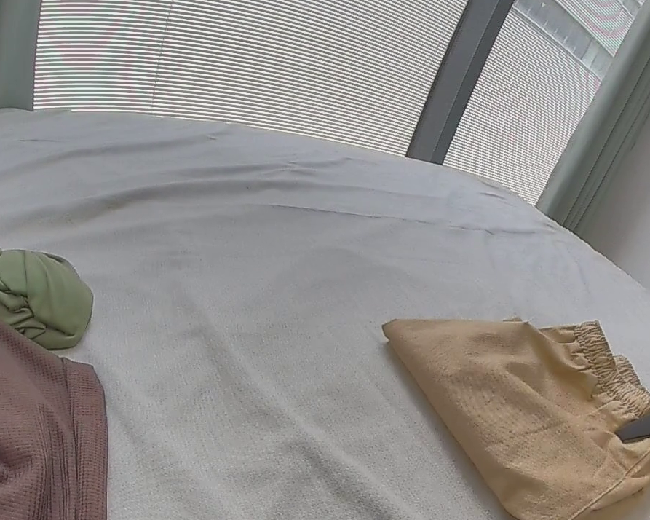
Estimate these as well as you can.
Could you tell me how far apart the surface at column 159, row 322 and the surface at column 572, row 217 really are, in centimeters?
Straight line: 202.9 cm.
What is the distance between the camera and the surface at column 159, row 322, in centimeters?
Somewhere near 33.8 cm.
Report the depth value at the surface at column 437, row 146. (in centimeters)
It's roughly 148.2 cm from the lens.
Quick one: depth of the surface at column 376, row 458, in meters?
0.247 m, roughly.
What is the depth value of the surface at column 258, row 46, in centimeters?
Approximately 120.9 cm.
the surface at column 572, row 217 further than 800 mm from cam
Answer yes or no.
Yes.
